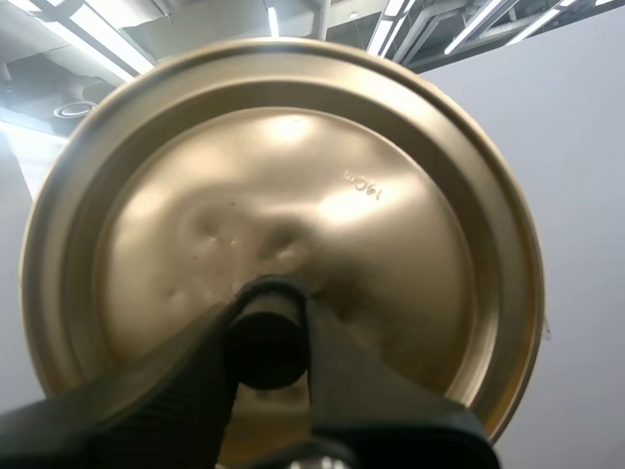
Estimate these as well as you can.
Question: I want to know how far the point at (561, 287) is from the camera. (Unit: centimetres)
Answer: About 42.1 cm

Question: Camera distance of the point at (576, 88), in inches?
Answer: About 15.6 in

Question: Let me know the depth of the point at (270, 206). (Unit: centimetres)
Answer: About 13.5 cm

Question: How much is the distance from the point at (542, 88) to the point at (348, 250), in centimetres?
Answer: About 37.8 cm

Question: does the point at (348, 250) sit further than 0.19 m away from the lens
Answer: No

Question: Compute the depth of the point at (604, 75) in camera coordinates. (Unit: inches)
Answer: About 15.6 in

